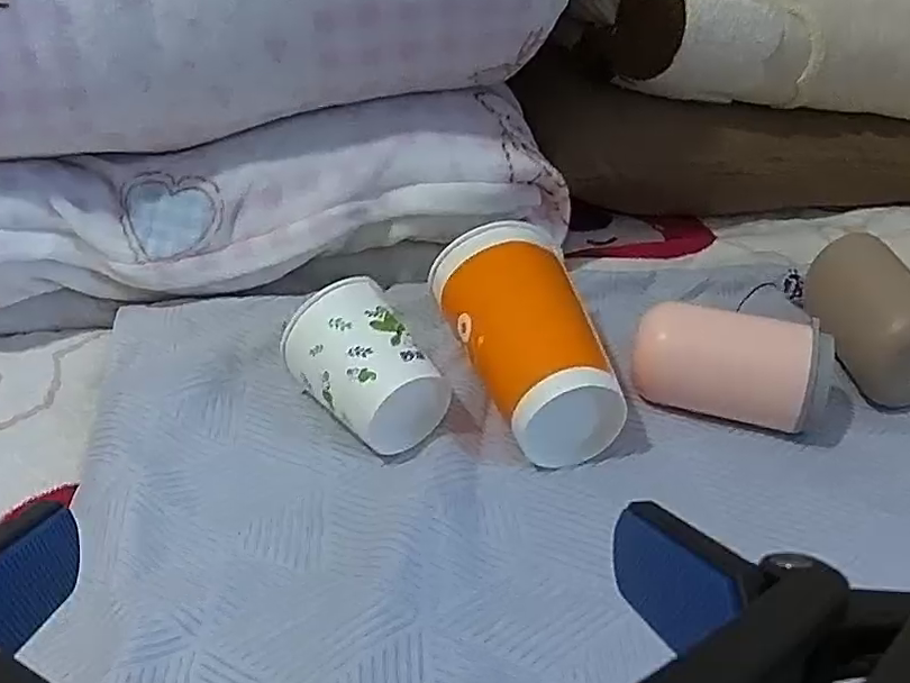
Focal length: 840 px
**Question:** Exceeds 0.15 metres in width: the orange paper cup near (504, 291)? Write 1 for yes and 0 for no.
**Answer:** 0

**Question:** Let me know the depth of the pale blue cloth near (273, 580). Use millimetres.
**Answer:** It's about 378 millimetres away.

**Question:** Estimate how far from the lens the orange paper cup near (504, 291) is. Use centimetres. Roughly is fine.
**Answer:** Its depth is about 46 centimetres.

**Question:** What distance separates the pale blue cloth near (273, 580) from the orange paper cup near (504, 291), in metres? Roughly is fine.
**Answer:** It comes to 0.20 metres.

